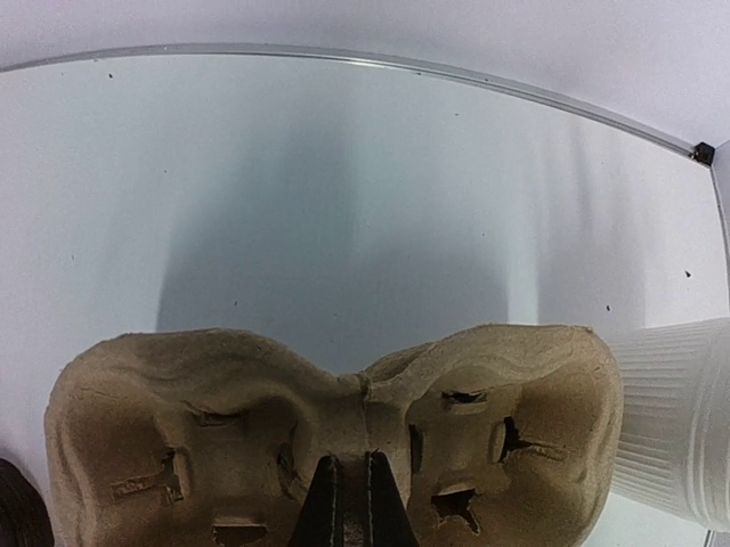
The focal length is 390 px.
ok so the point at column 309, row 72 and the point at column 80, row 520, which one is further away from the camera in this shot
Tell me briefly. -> The point at column 309, row 72 lies farther out.
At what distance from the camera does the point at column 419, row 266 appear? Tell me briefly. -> The point at column 419, row 266 sits about 247 millimeters away.
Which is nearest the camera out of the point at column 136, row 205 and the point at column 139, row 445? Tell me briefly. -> The point at column 139, row 445, it seems.
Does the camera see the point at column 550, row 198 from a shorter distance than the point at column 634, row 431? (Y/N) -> N
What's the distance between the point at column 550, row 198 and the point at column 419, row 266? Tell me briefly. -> About 121 millimeters.
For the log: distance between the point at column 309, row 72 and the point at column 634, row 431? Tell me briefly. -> Around 309 millimeters, point to point.
